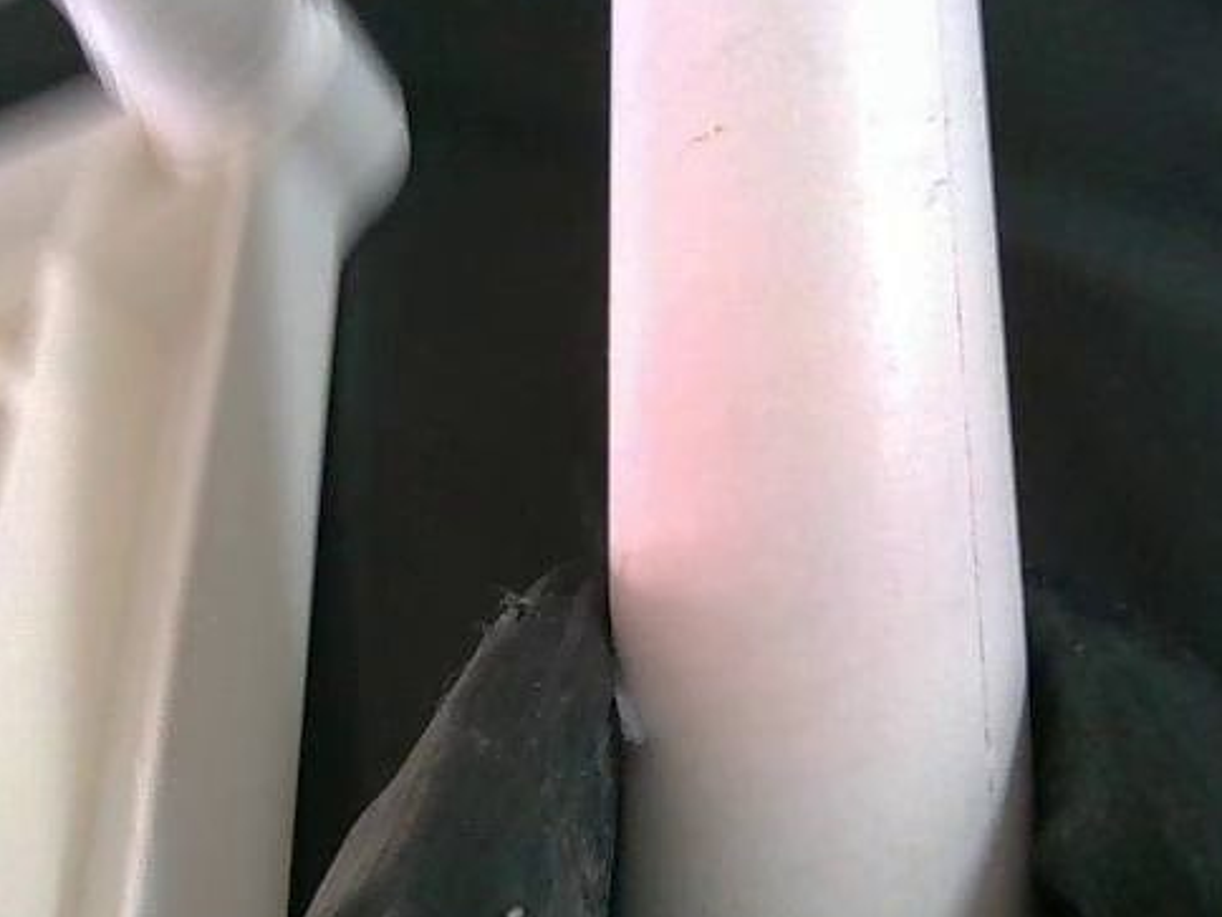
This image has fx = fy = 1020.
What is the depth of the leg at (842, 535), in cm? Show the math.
True size ≈ 3.3 cm
Edges: (609, 535), (1016, 535)
Size in pixels = 1016 − 609 = 407 px
Distance = focal length × true size / size in pixels = 1020 × 3.3 / 407 = 8.3 cm
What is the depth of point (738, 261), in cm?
8.2
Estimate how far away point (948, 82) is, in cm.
8.8
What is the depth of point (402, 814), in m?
0.07
